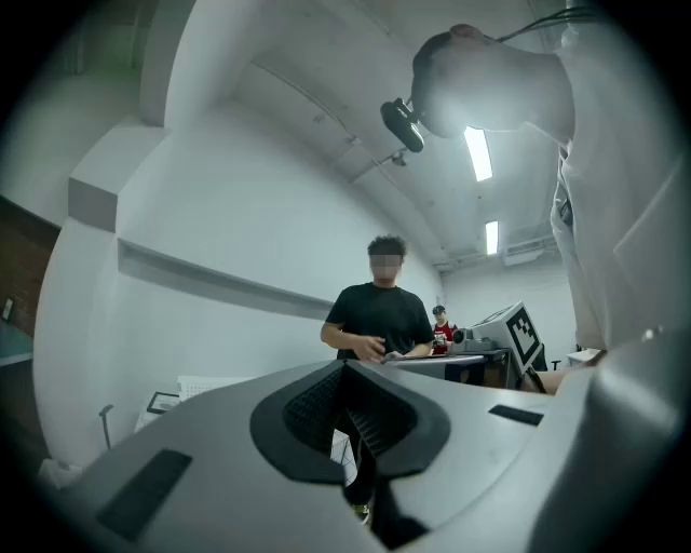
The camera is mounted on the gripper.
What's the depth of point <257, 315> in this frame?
about 101.2 cm
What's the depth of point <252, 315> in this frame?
about 98.8 cm
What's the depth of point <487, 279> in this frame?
about 316.4 cm
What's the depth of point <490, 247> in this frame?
about 255.4 cm
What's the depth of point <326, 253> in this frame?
about 137.6 cm
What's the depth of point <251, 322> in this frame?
about 97.4 cm
